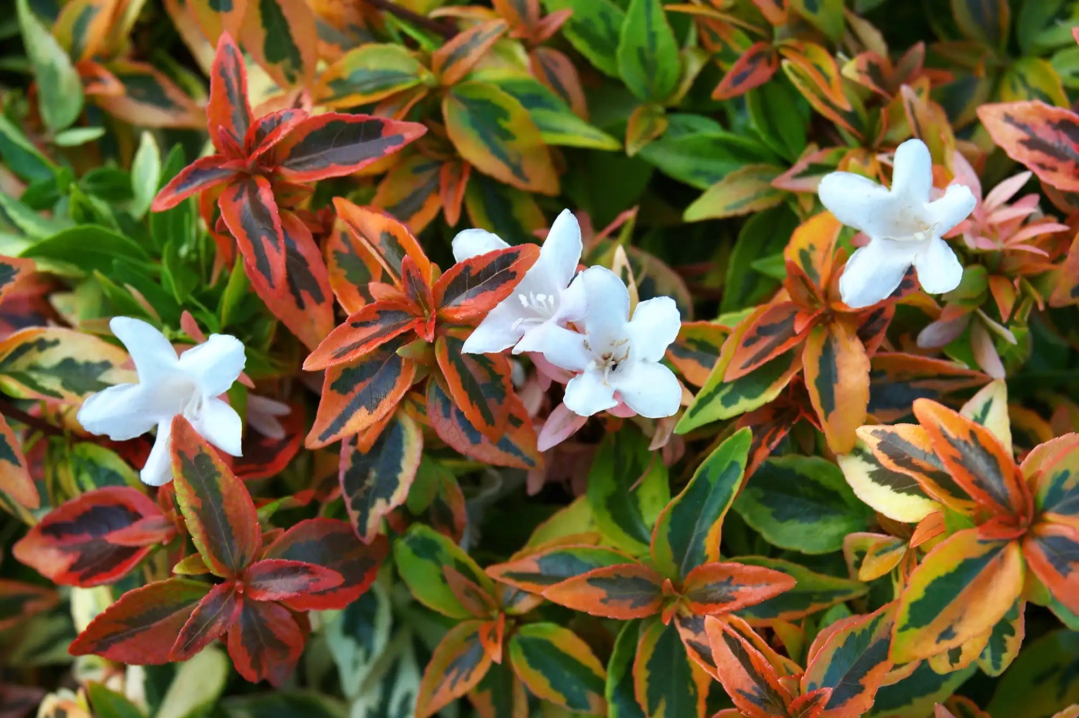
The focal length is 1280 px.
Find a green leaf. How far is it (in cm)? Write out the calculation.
Location: (803, 504)
Edges: (742, 491), (872, 520)
Size in the image = √((872 − 742)² + (520 − 491)²) = 133 px
Physical size ≈ 2.1 cm
Distance = focal length × physical size / size in the image = 1280 × 2.1 / 133 = 20.2 cm
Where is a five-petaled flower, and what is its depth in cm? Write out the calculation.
Location: (168, 394)
Edges: (80, 422), (241, 370)
Size in the image = √((241 − 80)² + (422 − 370)²) = 169 px
Physical size ≈ 2.4 cm
Distance = focal length × physical size / size in the image = 1280 × 2.4 / 169 = 18.2 cm
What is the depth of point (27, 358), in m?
0.207
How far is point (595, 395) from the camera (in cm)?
16.8
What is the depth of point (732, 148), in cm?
22.7
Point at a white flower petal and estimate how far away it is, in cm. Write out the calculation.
Location: (875, 271)
Edges: (842, 299), (915, 242)
Size in the image = √((915 − 842)² + (299 − 242)²) = 93 px
Physical size ≈ 1.3 cm
Distance = focal length × physical size / size in the image = 1280 × 1.3 / 93 = 17.9 cm
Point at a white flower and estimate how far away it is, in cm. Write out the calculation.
Location: (897, 228)
Edges: (885, 297), (913, 139)
Size in the image = √((913 − 885)² + (297 − 139)²) = 160 px
Physical size ≈ 2.2 cm
Distance = focal length × physical size / size in the image = 1280 × 2.2 / 160 = 17.6 cm
